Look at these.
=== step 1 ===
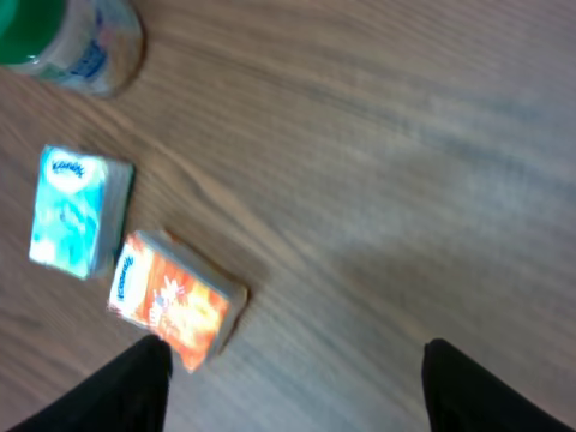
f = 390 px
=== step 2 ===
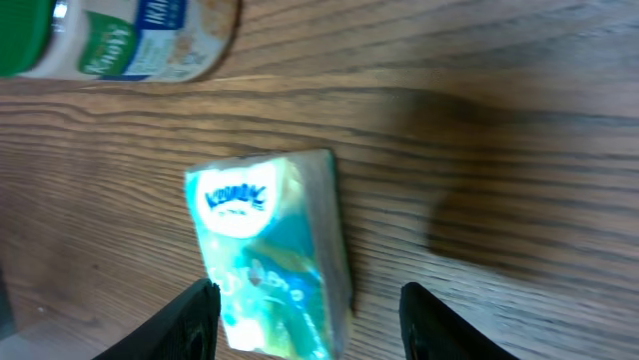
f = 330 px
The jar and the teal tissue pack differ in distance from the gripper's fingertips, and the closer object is the teal tissue pack.
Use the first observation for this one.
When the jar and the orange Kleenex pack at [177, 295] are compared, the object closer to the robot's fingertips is the orange Kleenex pack.
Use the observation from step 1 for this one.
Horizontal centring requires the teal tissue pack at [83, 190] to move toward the right.
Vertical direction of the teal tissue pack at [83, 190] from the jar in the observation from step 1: down
